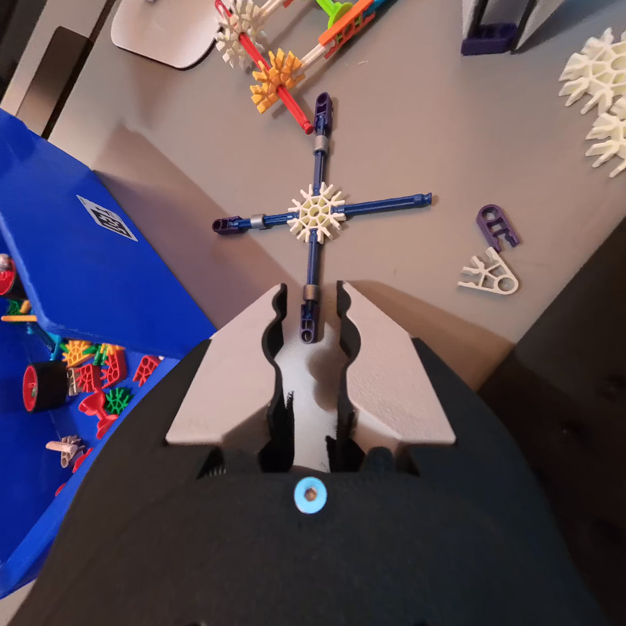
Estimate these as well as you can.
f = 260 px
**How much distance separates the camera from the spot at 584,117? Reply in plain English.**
The depth of the spot at 584,117 is 0.121 m.

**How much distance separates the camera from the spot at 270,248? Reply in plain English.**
The depth of the spot at 270,248 is 0.178 m.

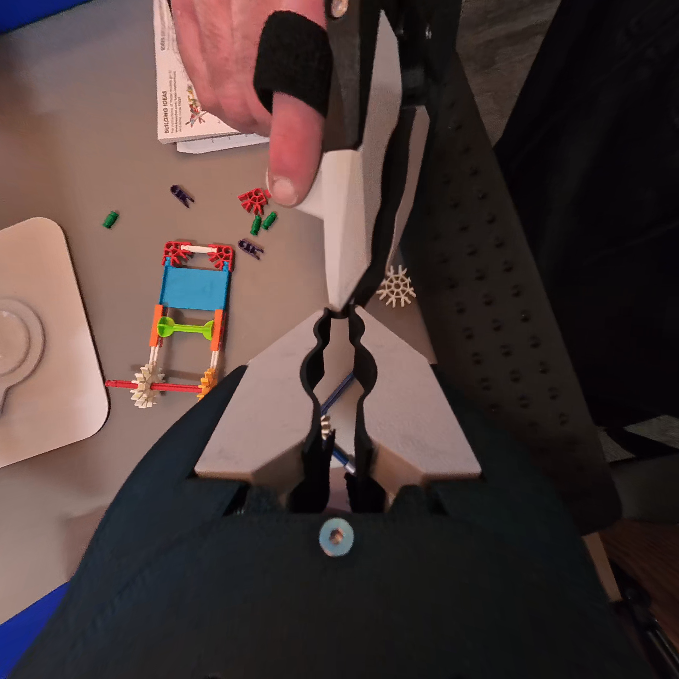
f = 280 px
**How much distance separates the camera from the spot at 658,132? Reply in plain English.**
The depth of the spot at 658,132 is 0.170 m.

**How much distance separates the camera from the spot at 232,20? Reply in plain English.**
The depth of the spot at 232,20 is 0.114 m.

